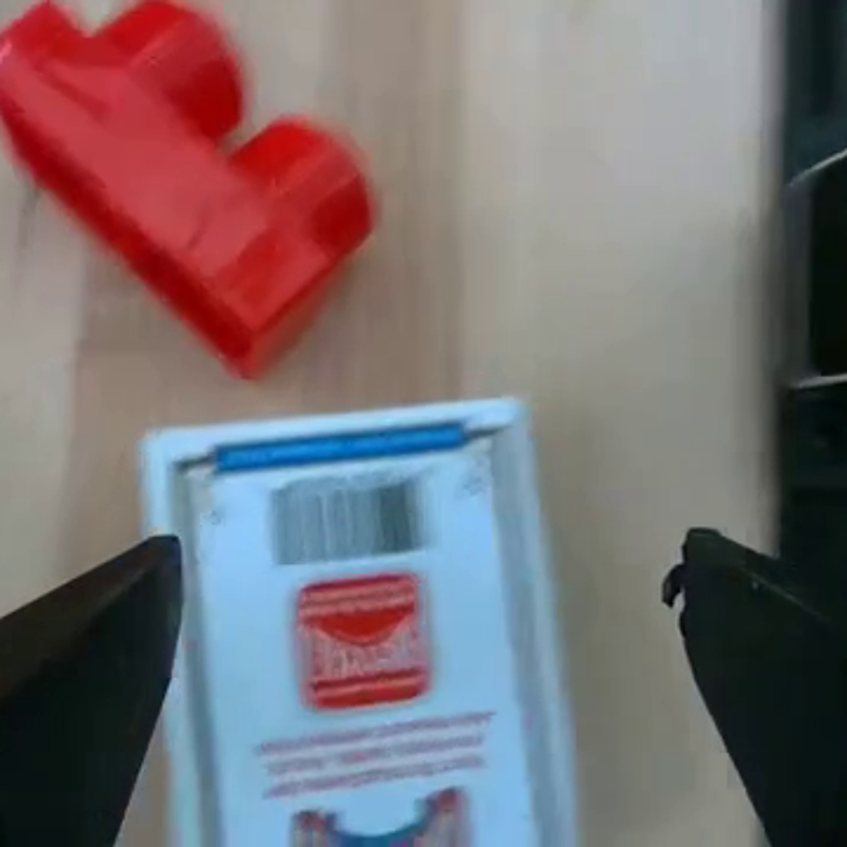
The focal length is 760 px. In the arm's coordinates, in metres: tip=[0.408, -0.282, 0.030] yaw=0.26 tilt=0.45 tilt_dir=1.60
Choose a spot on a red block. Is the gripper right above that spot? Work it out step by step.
Red block: at (184, 177)
Where the gripper would land: (403, 553)
Offset right in the picture: about -0.036 m
Offset up in the picture: about 0.059 m
Picture right, in the arm's axes = (cos(yaw), sin(yaw)) = (cos(0.26), sin(0.26)) = (0.966, 0.257)
Picture up, in the arm's axes = (-sin(yaw), cos(yaw)) = (-0.257, 0.966)
Move = offset right * picture right + offset up * picture up = -0.036 * (0.966, 0.257) + 0.059 * (-0.257, 0.966) = (-0.050, 0.048) m
New position = tip + move = (0.408, -0.282) + (-0.050, 0.048) = (0.358, -0.234) m
Length of the move = sqrt((-0.050)^2 + 0.048^2) = 0.069 m
Lined up (within 0.02 m)? 0.069 >= 0.02, so no
